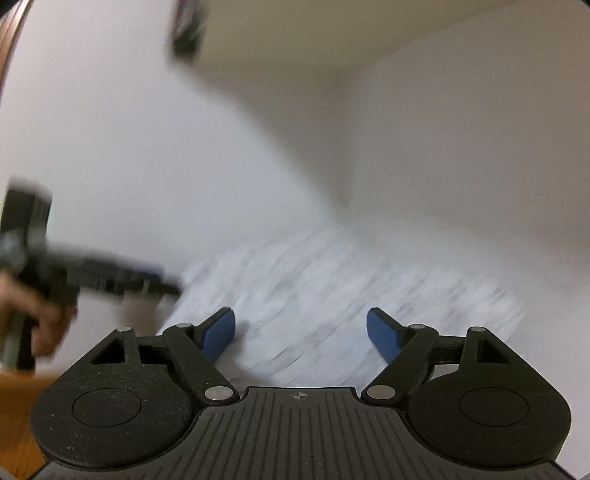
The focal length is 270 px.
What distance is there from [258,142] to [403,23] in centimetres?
26.8

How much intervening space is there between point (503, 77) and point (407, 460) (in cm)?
26.5

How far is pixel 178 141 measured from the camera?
34.6 centimetres

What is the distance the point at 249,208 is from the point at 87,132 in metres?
0.281

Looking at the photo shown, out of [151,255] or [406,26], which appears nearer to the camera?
[406,26]

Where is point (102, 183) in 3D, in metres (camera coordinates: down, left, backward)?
(-0.093, 0.274, -0.310)

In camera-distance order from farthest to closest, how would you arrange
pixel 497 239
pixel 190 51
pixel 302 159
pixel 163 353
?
1. pixel 302 159
2. pixel 190 51
3. pixel 497 239
4. pixel 163 353

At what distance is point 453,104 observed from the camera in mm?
205

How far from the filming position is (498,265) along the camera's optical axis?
188mm

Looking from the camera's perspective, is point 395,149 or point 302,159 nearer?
point 395,149

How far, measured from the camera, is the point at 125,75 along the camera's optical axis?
11.30 inches

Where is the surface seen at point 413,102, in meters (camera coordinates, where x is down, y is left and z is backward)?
(-0.155, -0.124, -0.244)

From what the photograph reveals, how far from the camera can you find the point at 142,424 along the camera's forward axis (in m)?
0.044

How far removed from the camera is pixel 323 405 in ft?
0.182

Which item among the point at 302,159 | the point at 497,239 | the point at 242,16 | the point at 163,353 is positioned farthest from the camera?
the point at 302,159

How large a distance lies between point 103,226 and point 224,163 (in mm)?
201

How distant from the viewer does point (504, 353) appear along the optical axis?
0.064 meters

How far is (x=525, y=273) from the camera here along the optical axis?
164 millimetres

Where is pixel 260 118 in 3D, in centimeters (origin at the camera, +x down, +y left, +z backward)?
(-20.1, 5.6, -38.7)

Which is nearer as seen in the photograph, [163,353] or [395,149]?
[163,353]

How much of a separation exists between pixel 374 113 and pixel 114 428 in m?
0.359

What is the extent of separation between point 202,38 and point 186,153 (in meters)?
0.171

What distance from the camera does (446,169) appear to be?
227 mm
